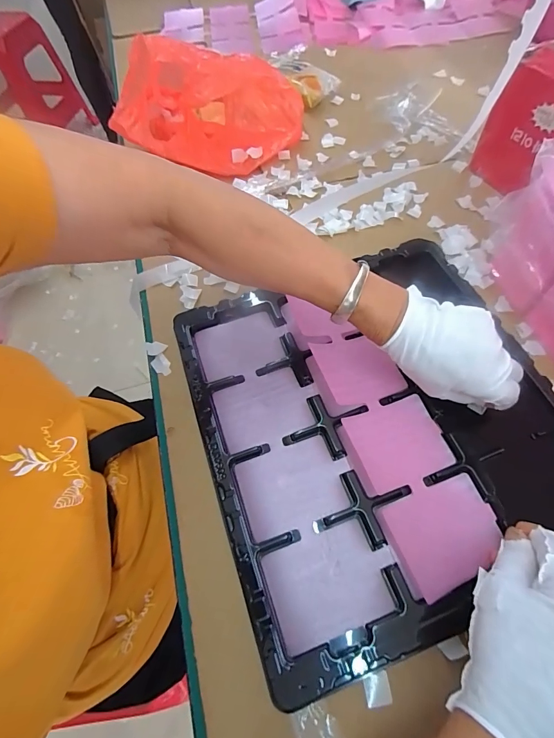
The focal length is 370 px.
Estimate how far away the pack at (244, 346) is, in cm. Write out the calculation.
Edges: (199, 356), (284, 329)
Real size ≈ 10.0 cm
Apparent size = √((284 − 199)² + (356 − 329)²) = 89 px
Distance = focal length × real size / apparent size = 370 × 10.0 / 89 = 41.6 cm
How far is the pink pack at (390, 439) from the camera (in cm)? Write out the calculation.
Edges: (353, 468), (437, 425)
Real size ≈ 8.6 cm
Apparent size = √((437 − 353)² + (468 − 425)²) = 94 px
Distance = focal length × real size / apparent size = 370 × 8.6 / 94 = 33.9 cm
